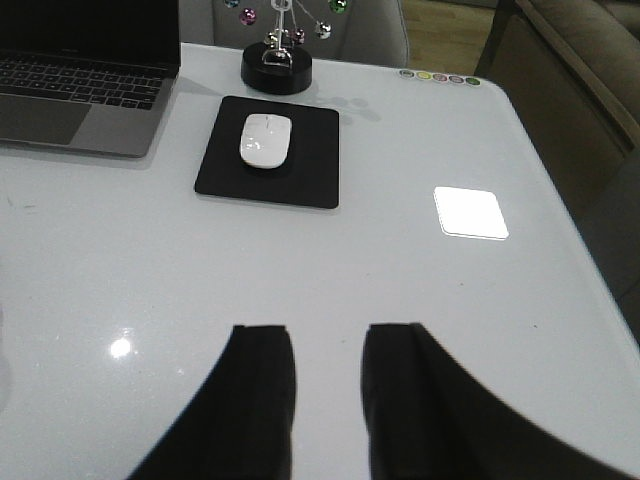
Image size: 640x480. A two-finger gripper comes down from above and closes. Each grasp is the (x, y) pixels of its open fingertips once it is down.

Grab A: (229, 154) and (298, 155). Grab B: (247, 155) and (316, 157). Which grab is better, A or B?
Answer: A

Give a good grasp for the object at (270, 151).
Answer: [[234, 143], [296, 151]]

